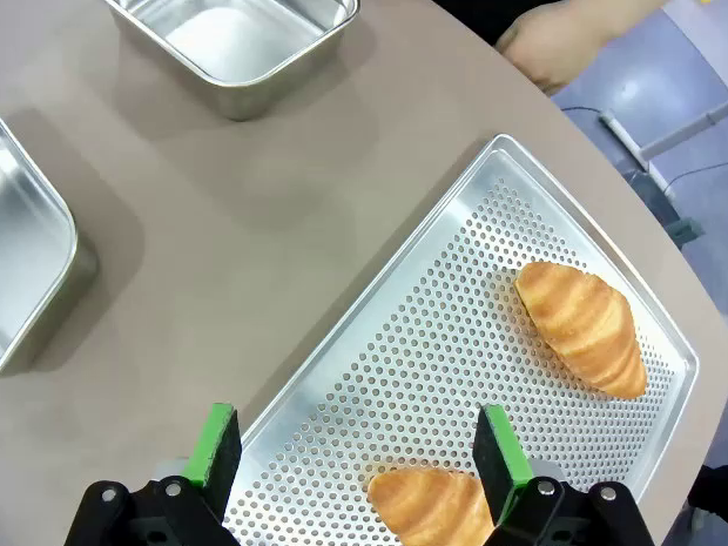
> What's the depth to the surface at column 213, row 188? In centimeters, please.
26.4 centimeters or so.
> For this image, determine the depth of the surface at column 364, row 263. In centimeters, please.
I'd estimate 27.5 centimeters.
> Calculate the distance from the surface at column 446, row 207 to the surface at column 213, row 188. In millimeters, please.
Estimated: 159 millimeters.
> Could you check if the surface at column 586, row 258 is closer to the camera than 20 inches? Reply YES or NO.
YES.
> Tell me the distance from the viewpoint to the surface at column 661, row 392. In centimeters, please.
Around 31.4 centimeters.
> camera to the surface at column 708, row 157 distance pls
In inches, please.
It's about 65.0 inches away.
